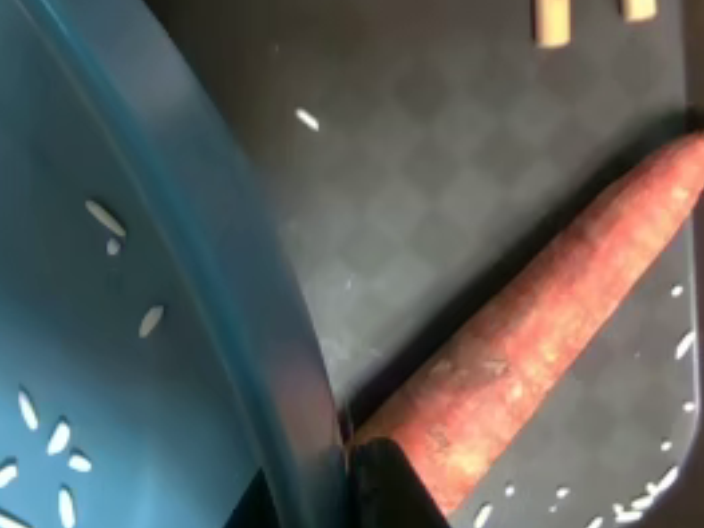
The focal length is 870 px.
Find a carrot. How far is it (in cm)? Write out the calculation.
Pixel: (453, 416)
Edge pixels: (525, 268), (596, 333)
Apparent size = √((596 − 525)² + (333 − 268)²) = 96 px
Actual size ≈ 2.1 cm
Distance = focal length × actual size ÷ apparent size = 870 × 2.1 ÷ 96 = 19.0 cm
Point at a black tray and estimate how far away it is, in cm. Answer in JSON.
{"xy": [475, 135], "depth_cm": 20.8}
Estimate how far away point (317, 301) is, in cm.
20.8
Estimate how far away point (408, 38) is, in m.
0.204
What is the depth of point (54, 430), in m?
0.130
